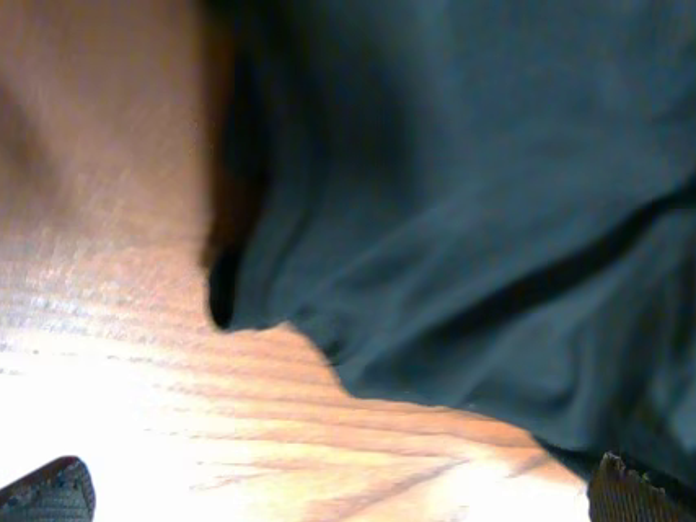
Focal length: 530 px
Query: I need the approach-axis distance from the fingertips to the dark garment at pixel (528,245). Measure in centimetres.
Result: Close to 17.5 centimetres.
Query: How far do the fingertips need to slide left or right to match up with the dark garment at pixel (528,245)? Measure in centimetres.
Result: Best guess: 9.2 centimetres to the right.
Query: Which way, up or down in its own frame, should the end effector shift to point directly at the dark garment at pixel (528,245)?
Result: Move down.
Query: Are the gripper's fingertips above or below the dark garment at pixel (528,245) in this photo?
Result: In the photo, the gripper's fingertips are below the dark garment at pixel (528,245).
